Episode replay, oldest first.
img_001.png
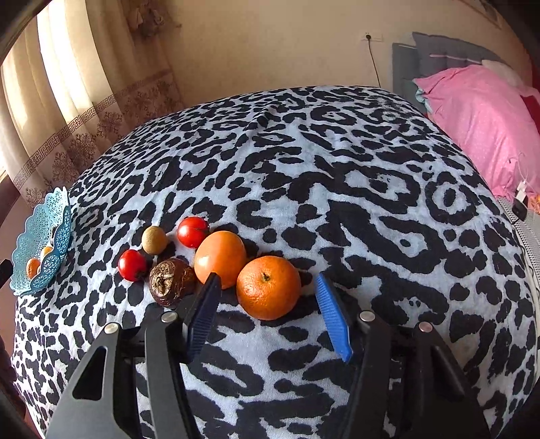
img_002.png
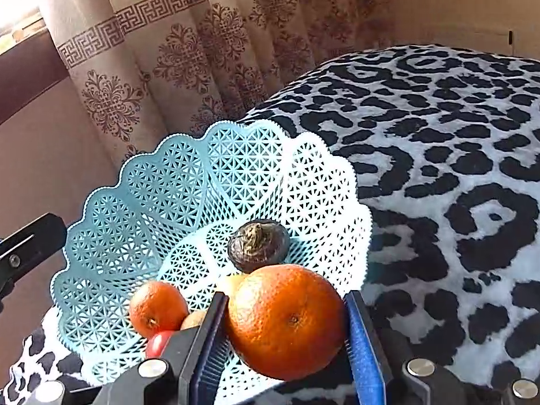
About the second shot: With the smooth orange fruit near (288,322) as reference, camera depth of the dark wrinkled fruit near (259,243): farther.
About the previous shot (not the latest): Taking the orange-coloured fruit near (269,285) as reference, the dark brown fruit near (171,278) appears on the left side in the photo.
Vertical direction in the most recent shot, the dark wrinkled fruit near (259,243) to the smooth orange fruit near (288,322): down.
